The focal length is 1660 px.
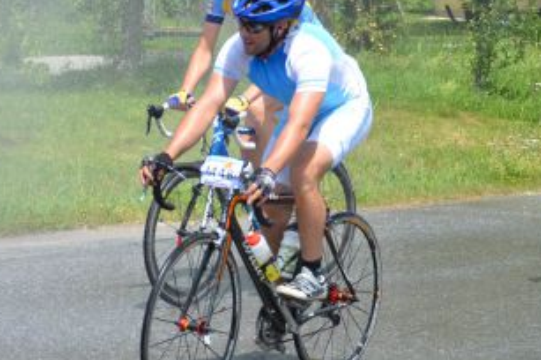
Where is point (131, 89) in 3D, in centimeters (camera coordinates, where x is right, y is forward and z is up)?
(-184, 2192, 120)

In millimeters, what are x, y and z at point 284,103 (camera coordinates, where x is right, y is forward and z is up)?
(62, 7301, 336)

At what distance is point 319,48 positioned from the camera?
6.98m

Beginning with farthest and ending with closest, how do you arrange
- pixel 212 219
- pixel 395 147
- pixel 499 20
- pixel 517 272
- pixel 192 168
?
pixel 499 20, pixel 395 147, pixel 517 272, pixel 192 168, pixel 212 219

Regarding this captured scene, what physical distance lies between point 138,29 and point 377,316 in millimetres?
15220

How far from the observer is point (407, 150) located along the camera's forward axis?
17.7 meters

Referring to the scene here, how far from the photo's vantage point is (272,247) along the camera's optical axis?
24.2 feet

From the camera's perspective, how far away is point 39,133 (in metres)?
17.9

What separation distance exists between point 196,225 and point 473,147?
9817mm

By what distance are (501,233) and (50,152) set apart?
5893mm

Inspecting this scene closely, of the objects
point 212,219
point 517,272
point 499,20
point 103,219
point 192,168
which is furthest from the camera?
point 499,20

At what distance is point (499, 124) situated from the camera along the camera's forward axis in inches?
790

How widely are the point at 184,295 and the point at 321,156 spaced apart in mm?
1021

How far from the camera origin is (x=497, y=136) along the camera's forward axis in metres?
19.2

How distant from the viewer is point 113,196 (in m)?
13.6

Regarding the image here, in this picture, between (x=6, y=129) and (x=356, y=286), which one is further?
(x=6, y=129)

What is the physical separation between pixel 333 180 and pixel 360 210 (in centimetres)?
372

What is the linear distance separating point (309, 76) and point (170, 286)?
111 centimetres

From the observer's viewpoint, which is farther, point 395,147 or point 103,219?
point 395,147

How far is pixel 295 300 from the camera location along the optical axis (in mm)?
7134

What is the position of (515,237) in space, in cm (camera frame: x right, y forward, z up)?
(177, 1209, -41)

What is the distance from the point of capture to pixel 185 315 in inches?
256

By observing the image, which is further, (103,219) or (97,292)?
(103,219)
